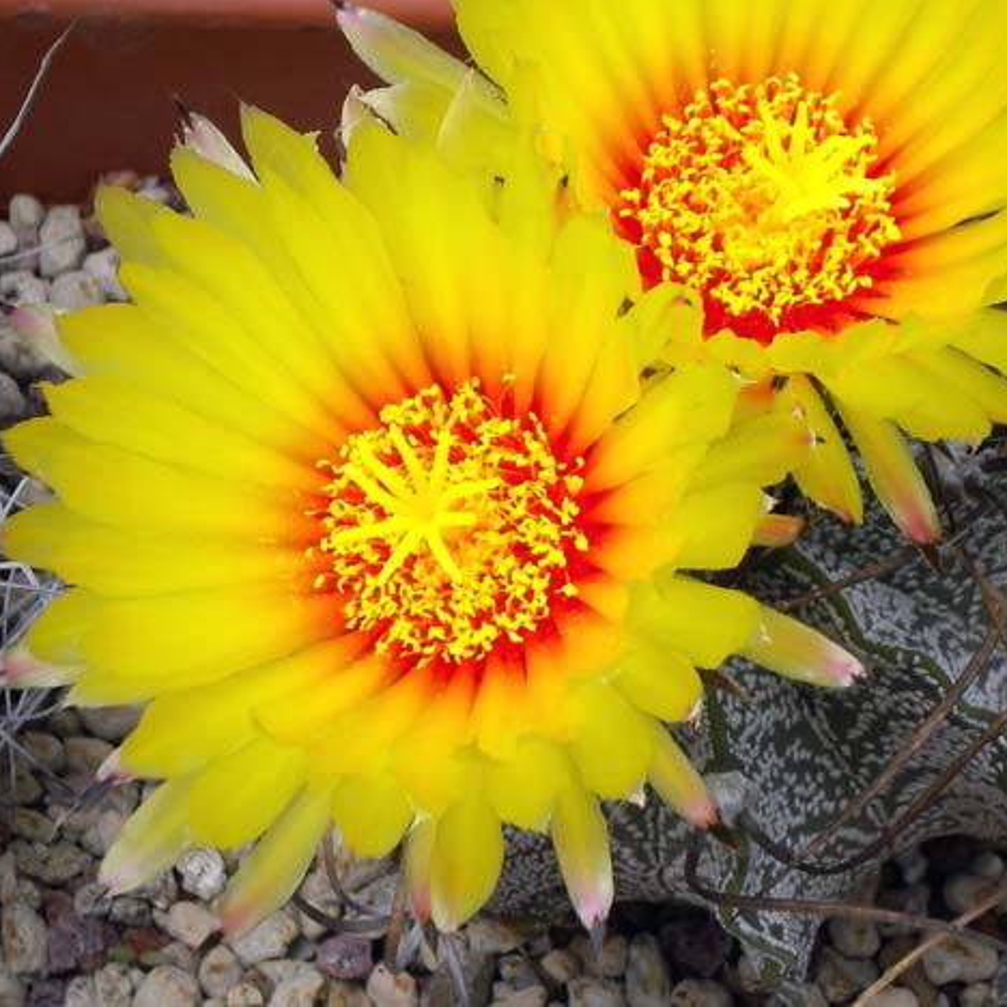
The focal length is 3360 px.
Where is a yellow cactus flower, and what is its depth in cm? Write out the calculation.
Location: (386, 523)
Opposite edges: (128, 194), (605, 911)
Span in pixels = √((605 - 128)² + (911 - 194)²) = 861 px
Real span ≈ 6.7 cm
Distance from the camera = focal length × real span / span in pixels = 3360 × 6.7 / 861 = 26.1 cm
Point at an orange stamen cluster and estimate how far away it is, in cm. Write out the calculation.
Location: (450, 528)
Opposite edges: (422, 661), (478, 381)
Span in pixels = √((478 - 422)² + (661 - 381)²) = 286 px
Real span ≈ 2.3 cm
Distance from the camera = focal length × real span / span in pixels = 3360 × 2.3 / 286 = 27.0 cm
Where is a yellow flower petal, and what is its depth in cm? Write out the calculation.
Location: (276, 863)
Opposite edges: (229, 934), (328, 792)
Span in pixels = √((328 - 229)² + (934 - 792)²) = 173 px
Real span ≈ 1.4 cm
Distance from the camera = focal length × real span / span in pixels = 3360 × 1.4 / 173 = 27.2 cm
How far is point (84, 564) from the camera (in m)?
0.257
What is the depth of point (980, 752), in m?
0.311
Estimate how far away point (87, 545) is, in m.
0.258
